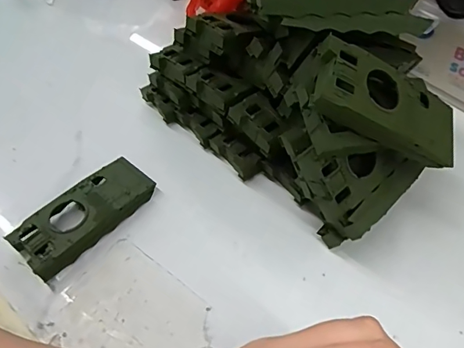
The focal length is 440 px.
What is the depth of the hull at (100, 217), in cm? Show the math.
Opposite edges: (27, 263), (142, 171)
True size ≈ 11.4 cm
Apparent size = √((142 - 27)² + (263 - 171)²) = 147 px
Distance from the camera = focal length × true size / apparent size = 440 × 11.4 / 147 = 34.1 cm
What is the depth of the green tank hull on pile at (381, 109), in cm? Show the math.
Opposite edges: (317, 71), (452, 136)
True size ≈ 9.1 cm
Apparent size = √((452 - 317)² + (136 - 71)²) = 150 px
Distance from the camera = focal length × true size / apparent size = 440 × 9.1 / 150 = 26.7 cm
